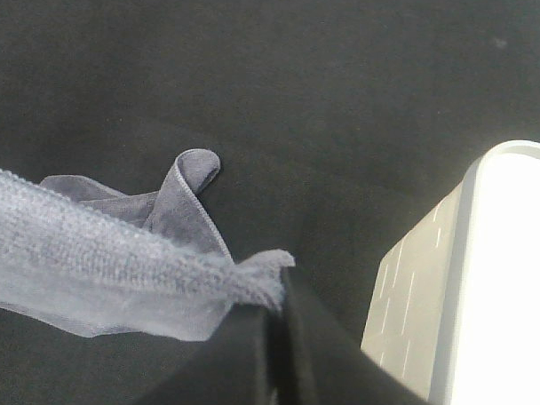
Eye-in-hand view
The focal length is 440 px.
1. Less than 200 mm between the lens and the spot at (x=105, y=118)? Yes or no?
No
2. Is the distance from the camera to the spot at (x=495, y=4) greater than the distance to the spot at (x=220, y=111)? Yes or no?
Yes
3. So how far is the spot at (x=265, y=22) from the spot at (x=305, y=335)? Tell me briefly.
Around 569 mm.
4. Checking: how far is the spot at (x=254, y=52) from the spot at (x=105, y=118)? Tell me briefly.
Approximately 203 mm.
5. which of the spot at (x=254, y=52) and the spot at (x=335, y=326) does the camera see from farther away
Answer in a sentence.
I think the spot at (x=254, y=52).
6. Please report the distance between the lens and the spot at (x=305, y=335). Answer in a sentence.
The spot at (x=305, y=335) sits about 84 mm away.
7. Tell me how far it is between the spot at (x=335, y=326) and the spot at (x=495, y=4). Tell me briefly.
Roughly 768 mm.
